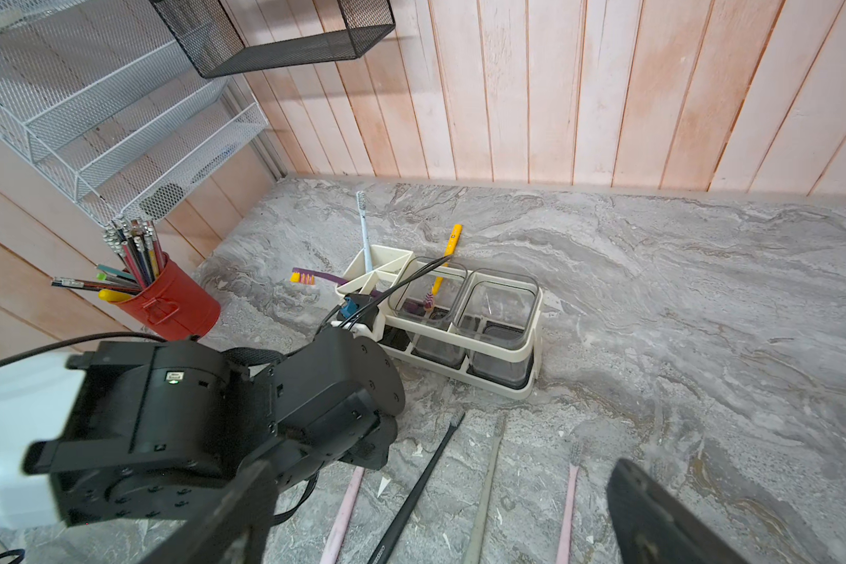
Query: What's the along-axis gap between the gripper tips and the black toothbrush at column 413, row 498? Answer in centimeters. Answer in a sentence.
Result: Moving straight along its axis, the tool tip reaches the level of the black toothbrush at column 413, row 498 after 16.4 centimeters.
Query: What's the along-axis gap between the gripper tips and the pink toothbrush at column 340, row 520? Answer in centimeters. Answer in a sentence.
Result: Moving straight along its axis, the tool tip reaches the level of the pink toothbrush at column 340, row 520 after 15.9 centimeters.
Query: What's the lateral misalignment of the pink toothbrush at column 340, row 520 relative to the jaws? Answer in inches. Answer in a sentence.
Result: To line the gripper up with the pink toothbrush at column 340, row 520, it needs to move 4.4 inches to the left.
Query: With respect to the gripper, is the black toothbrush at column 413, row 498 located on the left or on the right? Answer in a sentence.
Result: To grasp the black toothbrush at column 413, row 498, the jaws have to slide left.
